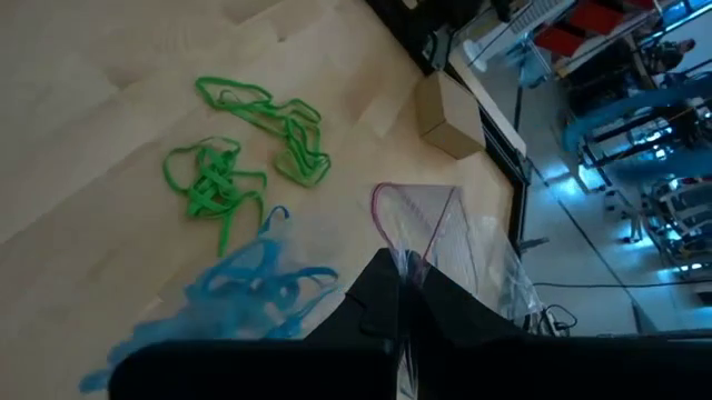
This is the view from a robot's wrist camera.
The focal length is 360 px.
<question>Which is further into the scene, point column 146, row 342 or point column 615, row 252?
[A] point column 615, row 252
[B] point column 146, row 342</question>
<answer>A</answer>
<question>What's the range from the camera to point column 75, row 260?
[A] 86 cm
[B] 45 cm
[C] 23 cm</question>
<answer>C</answer>
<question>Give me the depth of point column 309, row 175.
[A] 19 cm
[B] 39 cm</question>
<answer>B</answer>
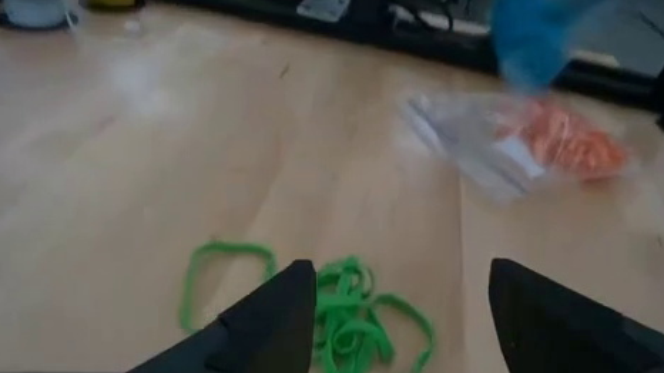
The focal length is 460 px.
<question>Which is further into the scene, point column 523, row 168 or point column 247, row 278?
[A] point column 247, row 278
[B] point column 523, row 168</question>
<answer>B</answer>
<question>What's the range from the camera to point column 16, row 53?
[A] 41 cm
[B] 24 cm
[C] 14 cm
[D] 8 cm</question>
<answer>A</answer>
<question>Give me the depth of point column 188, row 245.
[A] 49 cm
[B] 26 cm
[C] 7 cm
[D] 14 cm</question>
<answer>B</answer>
